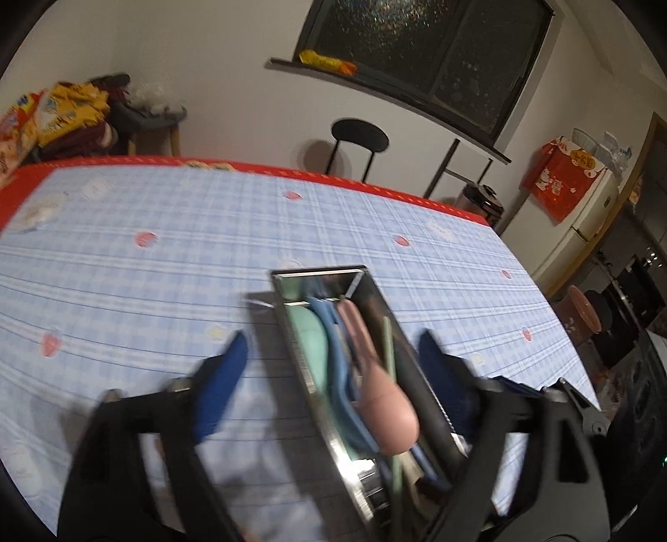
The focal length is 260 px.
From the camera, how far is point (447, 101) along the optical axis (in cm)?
116.0

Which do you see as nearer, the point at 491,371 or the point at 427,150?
the point at 491,371

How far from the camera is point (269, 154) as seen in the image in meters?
1.093

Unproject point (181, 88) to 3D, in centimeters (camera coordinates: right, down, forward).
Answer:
(-63.5, -75.0, 73.6)

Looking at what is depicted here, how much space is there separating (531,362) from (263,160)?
122.1cm

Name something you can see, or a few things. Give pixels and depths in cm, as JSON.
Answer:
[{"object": "pink spoon", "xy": [383, 405], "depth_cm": 14.9}, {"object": "metal tray", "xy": [417, 400], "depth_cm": 18.2}]

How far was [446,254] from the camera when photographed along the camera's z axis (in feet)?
1.346

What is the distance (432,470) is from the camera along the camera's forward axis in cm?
14.4

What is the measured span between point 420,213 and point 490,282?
0.647ft

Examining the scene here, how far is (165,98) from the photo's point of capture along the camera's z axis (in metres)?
0.598

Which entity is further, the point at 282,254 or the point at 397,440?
the point at 282,254

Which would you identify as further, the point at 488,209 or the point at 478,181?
the point at 478,181

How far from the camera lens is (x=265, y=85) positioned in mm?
853

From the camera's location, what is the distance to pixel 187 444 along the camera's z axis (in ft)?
0.152

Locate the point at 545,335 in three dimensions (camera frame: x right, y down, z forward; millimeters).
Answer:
(397, 127, 349)

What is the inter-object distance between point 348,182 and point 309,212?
0.162m

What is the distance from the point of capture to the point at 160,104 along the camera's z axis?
0.596 meters

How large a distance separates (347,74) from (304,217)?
0.932 metres
